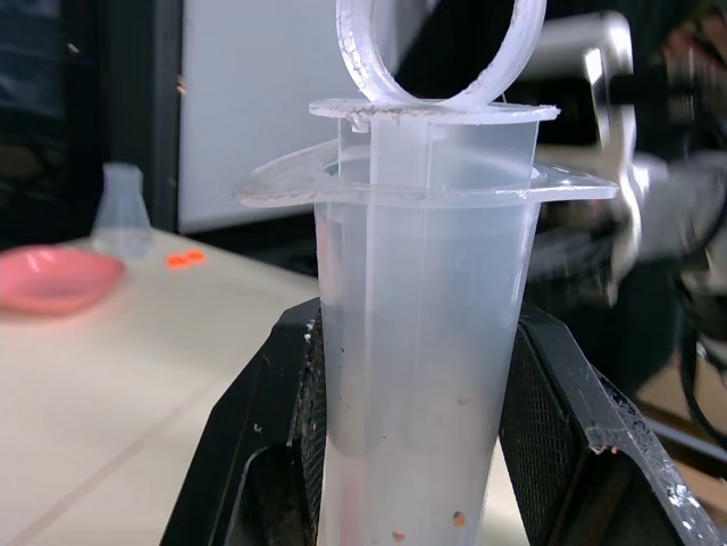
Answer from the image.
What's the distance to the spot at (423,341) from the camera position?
Close to 7.2 cm.

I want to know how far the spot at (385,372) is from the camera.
The spot at (385,372) sits about 7.5 cm away.

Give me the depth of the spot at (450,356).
About 7.3 cm from the camera.

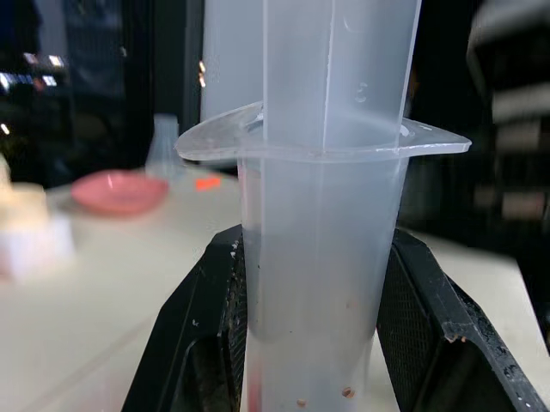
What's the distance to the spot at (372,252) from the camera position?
Close to 7.2 cm.

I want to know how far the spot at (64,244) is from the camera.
The spot at (64,244) sits about 41.8 cm away.

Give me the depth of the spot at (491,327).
About 6.0 cm from the camera.

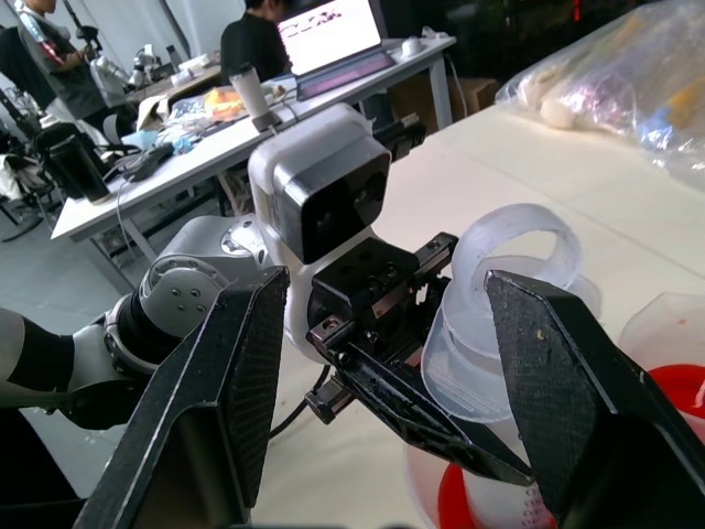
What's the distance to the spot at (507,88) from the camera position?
Close to 67.4 cm.

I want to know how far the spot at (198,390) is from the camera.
The spot at (198,390) sits about 6.2 cm away.

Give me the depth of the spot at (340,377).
About 16.6 cm from the camera.

